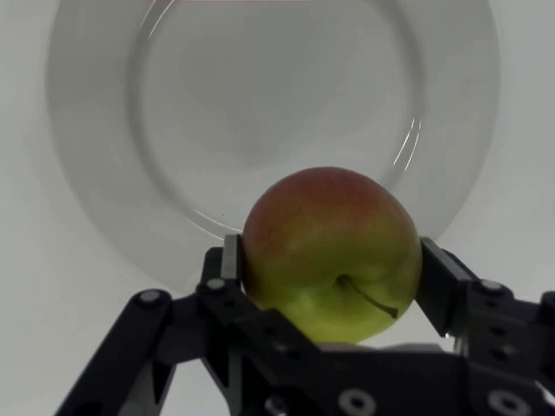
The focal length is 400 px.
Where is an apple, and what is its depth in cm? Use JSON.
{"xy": [327, 230], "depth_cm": 13.5}
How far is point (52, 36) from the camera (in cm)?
21.2
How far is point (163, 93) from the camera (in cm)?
23.2
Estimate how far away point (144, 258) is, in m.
0.228
